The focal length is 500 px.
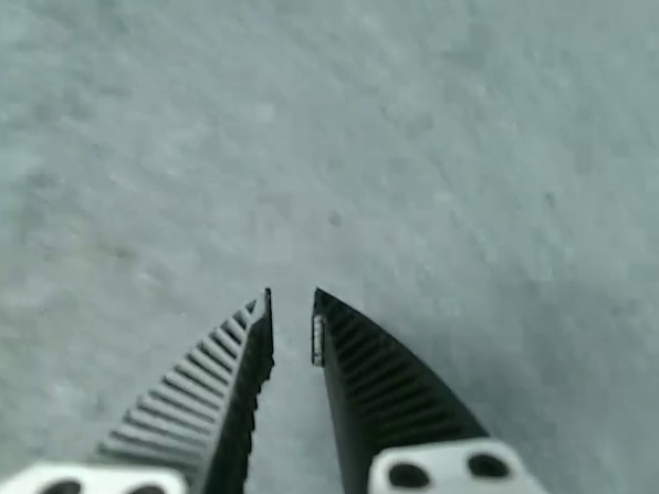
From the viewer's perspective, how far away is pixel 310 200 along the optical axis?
0.641 feet

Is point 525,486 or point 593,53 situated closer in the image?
point 525,486

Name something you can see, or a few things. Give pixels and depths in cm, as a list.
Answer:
- white mount (460, 471): 7.3 cm

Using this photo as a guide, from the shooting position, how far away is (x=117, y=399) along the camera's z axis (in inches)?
7.08

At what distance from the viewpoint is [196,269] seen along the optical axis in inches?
7.52

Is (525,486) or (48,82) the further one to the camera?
(48,82)

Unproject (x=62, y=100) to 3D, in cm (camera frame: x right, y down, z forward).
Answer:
(-11.0, -6.1, 20.7)

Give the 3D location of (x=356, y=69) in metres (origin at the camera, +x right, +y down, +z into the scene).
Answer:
(0.012, -0.077, 0.215)

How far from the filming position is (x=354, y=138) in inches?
8.05

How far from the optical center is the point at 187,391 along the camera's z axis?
95 mm

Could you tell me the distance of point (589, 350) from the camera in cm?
18.9

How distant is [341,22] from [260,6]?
3.7 cm

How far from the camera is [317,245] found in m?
0.191

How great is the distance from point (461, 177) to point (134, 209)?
0.426ft

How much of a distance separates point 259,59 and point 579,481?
208 millimetres

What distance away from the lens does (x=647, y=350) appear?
0.190 meters

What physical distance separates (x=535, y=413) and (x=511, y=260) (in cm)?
5.7
